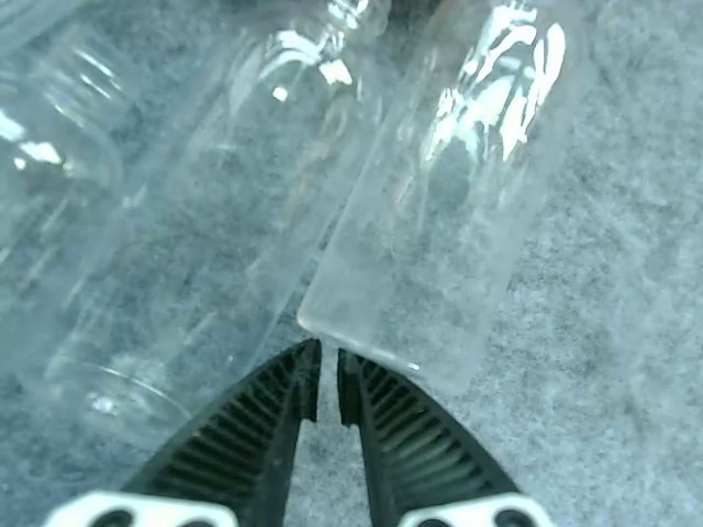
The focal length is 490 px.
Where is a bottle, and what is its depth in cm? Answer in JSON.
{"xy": [409, 286], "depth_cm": 13.5}
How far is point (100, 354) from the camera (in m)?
0.120
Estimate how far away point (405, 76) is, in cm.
13.9
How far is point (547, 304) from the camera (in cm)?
14.3
